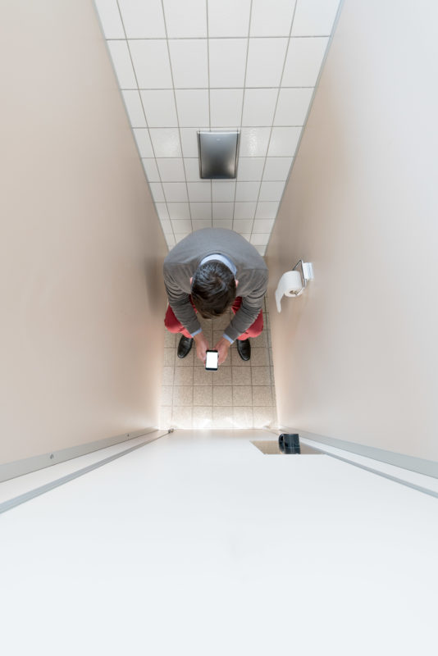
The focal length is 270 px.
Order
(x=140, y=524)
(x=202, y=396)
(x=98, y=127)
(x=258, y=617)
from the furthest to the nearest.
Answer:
(x=202, y=396) > (x=98, y=127) > (x=140, y=524) > (x=258, y=617)

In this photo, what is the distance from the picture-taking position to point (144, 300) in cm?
203

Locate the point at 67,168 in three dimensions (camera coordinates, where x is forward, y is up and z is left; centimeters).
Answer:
(95, 57, 54)

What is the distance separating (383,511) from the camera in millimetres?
392

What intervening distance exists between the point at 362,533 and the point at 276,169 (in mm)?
2262

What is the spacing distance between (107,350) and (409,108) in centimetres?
139

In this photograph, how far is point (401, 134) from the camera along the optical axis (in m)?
0.78

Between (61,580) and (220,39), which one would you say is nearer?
(61,580)

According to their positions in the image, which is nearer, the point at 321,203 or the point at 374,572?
the point at 374,572

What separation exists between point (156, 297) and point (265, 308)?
50.9 inches

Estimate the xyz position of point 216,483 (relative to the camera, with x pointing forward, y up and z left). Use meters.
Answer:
(0.52, -0.31, 0.00)

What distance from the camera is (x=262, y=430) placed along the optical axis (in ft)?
6.53

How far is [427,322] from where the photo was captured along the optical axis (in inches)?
27.3

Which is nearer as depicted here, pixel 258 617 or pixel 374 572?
pixel 258 617

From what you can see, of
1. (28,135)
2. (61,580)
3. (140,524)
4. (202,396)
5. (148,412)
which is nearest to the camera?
(61,580)

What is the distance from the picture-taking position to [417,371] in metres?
0.72

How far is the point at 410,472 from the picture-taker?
660 mm

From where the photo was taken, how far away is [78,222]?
101 centimetres

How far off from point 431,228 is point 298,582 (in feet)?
2.61

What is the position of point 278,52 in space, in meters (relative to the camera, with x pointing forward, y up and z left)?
(1.43, 1.47, -0.32)

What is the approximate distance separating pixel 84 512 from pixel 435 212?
3.15ft

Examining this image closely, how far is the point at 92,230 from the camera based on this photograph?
3.69ft

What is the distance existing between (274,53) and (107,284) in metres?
1.52
